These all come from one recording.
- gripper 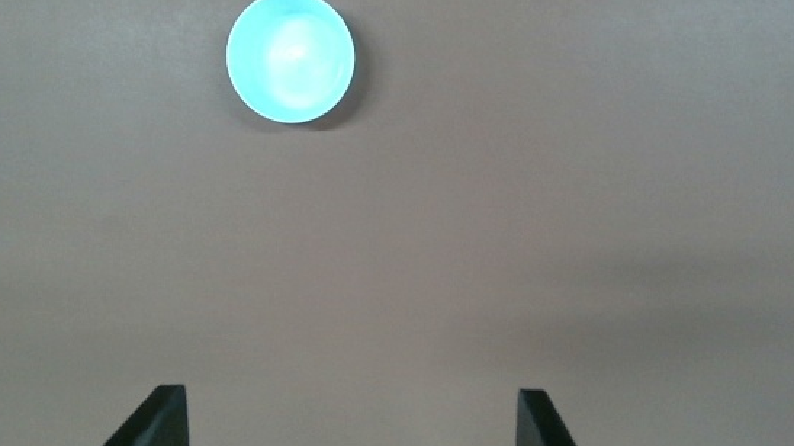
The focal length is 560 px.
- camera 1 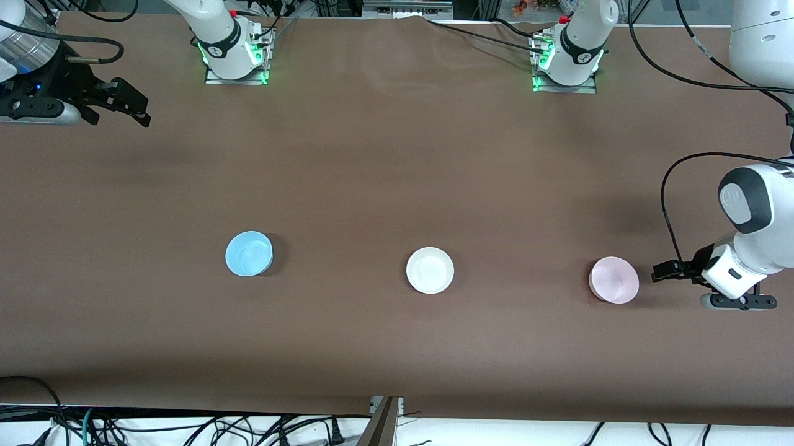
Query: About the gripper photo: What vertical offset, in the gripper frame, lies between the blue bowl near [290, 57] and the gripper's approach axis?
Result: Up 15.1 centimetres
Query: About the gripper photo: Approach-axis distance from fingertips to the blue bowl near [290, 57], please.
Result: 41.1 centimetres
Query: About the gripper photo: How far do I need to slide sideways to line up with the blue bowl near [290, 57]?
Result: Left 8.7 centimetres
